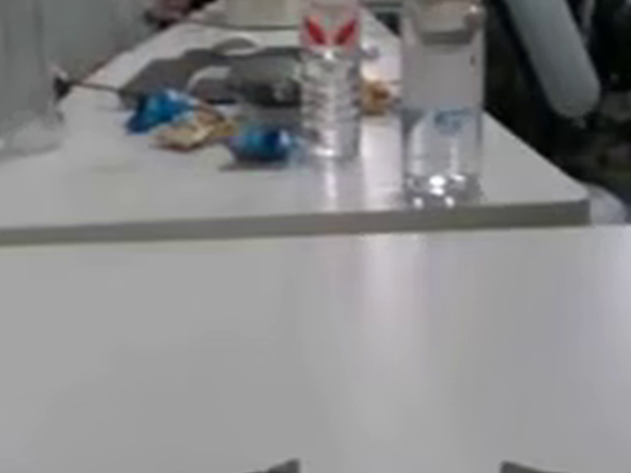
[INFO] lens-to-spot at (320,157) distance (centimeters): 82.0
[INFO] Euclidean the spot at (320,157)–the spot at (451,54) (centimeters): 20.4
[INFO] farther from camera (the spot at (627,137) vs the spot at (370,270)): spot at (627,137)
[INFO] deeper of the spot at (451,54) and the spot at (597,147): spot at (597,147)
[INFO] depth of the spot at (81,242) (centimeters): 64.7
